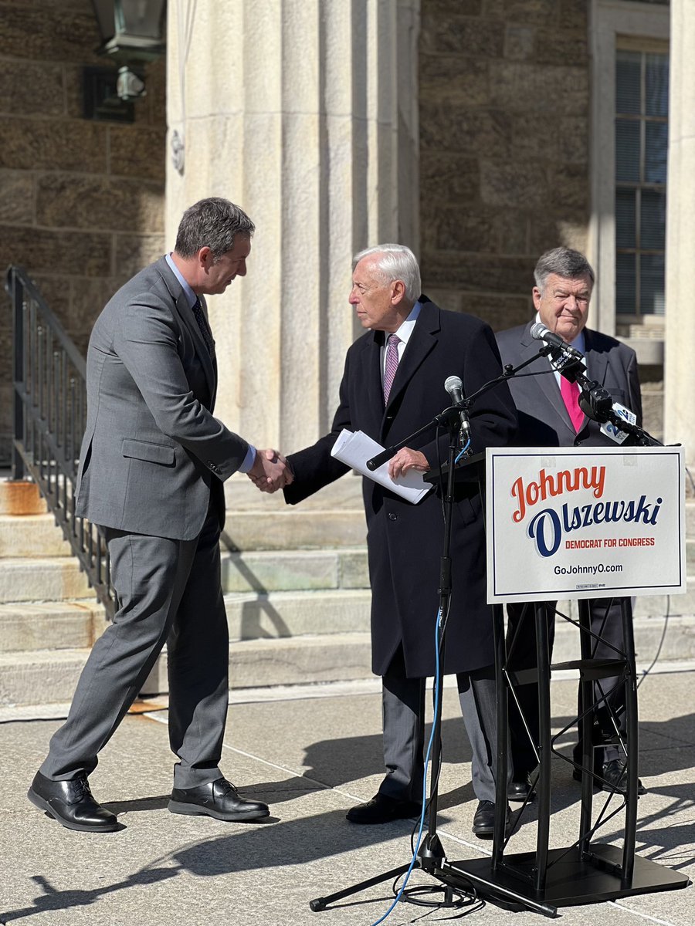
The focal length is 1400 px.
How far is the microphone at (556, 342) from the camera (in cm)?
395.7
